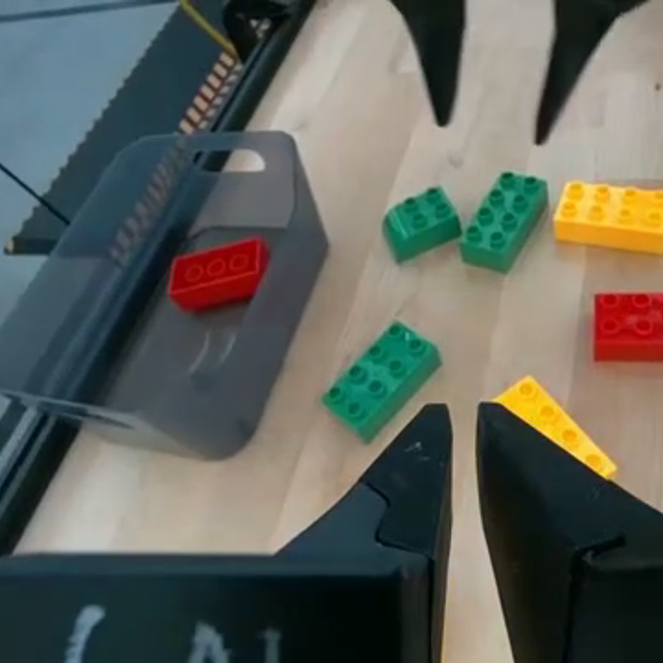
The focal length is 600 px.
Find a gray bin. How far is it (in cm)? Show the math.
Position in the image: (157, 374)
Opposite edges: (64, 232), (295, 326)
Apparent span = sqrt((295 - 64)^2 + (326 - 232)^2) = 249 px
True span ≈ 15.2 cm
Depth = focal length * true span / apparent span = 600 * 15.2 / 249 = 36.6 cm
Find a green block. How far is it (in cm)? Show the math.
Position in the image: (378, 383)
Opposite edges: (344, 420), (422, 338)
Apparent span = sqrt((422 - 344)^2 + (420 - 338)^2) = 113 px
True span ≈ 6.3 cm
Depth = focal length * true span / apparent span = 600 * 6.3 / 113 = 33.5 cm
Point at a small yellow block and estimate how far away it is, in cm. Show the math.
Position in the image: (525, 398)
Opposite edges: (511, 387), (612, 460)
Apparent span = sqrt((612 - 511)^2 + (460 - 387)^2) = 125 px
True span ≈ 5.9 cm
Depth = focal length * true span / apparent span = 600 * 5.9 / 125 = 28.3 cm
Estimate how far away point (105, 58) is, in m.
2.581
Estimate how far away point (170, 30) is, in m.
2.606
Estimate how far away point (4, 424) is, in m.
1.531
